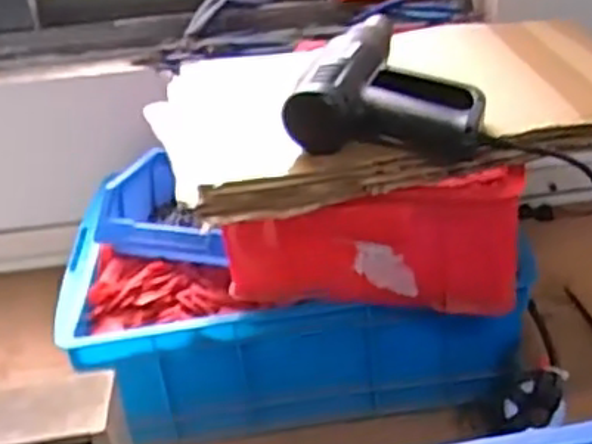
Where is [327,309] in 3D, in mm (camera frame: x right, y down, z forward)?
(34, 92, 880)

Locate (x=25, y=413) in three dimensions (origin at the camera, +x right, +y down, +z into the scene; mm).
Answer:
(-214, 152, 675)

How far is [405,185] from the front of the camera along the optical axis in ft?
2.414

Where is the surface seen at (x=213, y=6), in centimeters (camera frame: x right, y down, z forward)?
(-12.0, -31.4, 118.8)

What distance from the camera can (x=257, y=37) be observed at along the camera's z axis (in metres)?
1.176

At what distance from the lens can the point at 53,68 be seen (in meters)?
1.226

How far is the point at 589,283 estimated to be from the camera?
1.084 meters

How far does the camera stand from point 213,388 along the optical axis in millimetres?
909

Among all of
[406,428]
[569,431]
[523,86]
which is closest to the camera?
[569,431]

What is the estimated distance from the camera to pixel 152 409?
35.64 inches

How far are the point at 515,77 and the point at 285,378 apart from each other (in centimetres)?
41.6

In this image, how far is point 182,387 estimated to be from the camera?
2.961 feet

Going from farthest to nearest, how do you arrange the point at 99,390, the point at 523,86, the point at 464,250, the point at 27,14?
the point at 27,14
the point at 523,86
the point at 464,250
the point at 99,390

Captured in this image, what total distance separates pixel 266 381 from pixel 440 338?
0.198 metres

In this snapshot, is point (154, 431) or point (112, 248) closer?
point (154, 431)

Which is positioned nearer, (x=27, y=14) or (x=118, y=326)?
(x=118, y=326)

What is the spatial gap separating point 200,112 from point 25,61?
18.15 inches

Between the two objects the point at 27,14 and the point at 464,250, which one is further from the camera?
the point at 27,14

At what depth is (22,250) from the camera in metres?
1.286

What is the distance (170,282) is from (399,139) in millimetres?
336

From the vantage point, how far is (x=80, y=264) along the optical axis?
38.68 inches

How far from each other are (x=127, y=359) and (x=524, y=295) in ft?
1.378

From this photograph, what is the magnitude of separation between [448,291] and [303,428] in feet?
0.967
